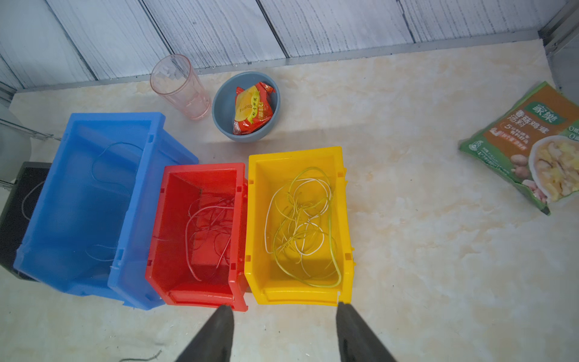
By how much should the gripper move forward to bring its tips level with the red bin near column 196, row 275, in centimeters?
16.4
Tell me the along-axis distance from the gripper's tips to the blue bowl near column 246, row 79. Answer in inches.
13.0
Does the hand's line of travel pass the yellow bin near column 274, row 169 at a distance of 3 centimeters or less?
Yes
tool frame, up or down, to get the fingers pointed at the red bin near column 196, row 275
down
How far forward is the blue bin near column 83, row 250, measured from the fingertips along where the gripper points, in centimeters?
17.3
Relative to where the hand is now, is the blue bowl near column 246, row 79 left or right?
left
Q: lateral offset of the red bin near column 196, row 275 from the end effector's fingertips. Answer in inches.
5.5 to the left
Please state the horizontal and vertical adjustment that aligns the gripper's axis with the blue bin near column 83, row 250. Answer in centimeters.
30.9 to the left; 12.2 down
